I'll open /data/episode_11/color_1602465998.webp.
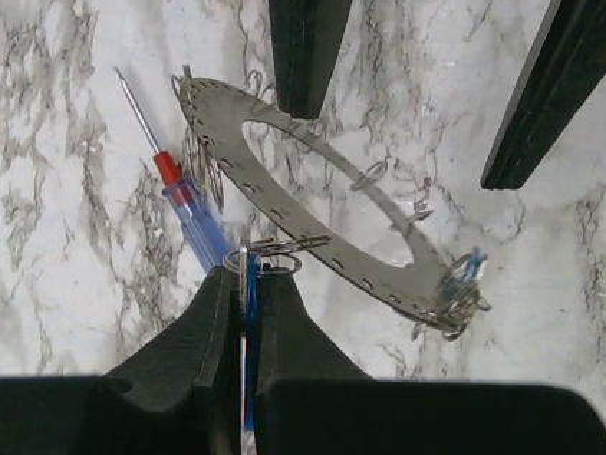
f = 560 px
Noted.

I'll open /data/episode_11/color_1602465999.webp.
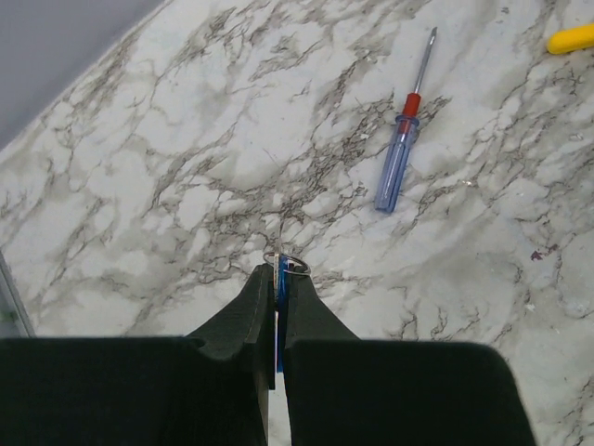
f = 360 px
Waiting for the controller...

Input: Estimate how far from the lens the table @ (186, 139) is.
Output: ~0.431 meters.
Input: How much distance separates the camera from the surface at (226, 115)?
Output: ~0.422 meters.
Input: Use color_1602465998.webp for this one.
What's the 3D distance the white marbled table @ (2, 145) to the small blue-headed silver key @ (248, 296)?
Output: ~0.432 meters.
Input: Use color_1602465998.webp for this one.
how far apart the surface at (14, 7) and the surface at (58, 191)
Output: ~0.156 meters.
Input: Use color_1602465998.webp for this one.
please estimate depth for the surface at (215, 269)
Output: ~0.136 meters.
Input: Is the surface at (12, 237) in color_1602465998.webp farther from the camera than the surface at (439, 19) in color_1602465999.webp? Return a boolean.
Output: True
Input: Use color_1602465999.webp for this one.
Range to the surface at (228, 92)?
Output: ~0.426 meters.
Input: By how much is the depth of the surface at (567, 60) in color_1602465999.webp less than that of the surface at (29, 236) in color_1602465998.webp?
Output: 0.130 meters.
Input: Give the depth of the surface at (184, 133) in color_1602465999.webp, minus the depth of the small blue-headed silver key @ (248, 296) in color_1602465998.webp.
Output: 0.310 meters.
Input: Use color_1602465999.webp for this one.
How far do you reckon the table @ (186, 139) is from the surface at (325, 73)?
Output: ~0.179 meters.
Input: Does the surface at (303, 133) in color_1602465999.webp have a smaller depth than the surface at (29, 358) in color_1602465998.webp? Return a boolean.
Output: True
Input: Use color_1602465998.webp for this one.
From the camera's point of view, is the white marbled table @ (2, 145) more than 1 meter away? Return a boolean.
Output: False
